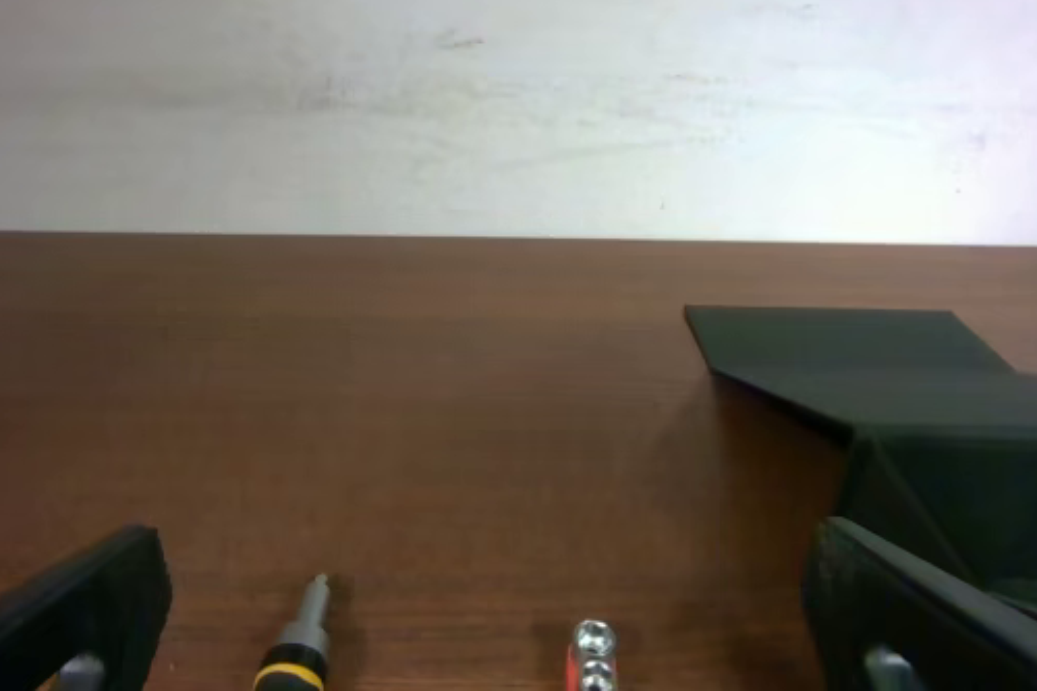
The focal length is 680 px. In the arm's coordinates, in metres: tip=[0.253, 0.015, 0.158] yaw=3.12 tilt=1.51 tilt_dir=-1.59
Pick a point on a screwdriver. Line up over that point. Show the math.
Screwdriver: at (301, 650)
Spot straight below the gripper: below the image
Error right in the image: about -0.066 m
Error up in the image: about 0.086 m
Image right, in the arm's axes = (cos(yaw), sin(yaw)) = (cos(3.12), sin(3.12)) = (-1.000, 0.022)
Image up, in the arm's axes = (-sin(yaw), cos(yaw)) = (-0.022, -1.000)
Move = error right * image right + error up * image up = -0.066 * (-1.000, 0.022) + 0.086 * (-0.022, -1.000) = (0.064, -0.087) m
New position = tip + move = (0.253, 0.015) + (0.064, -0.087) = (0.317, -0.072) m
Distance to move = sqrt(0.064^2 + (-0.087)^2) = 0.108 m
Already lined up (within 0.02 m)? 0.108 >= 0.02, so no
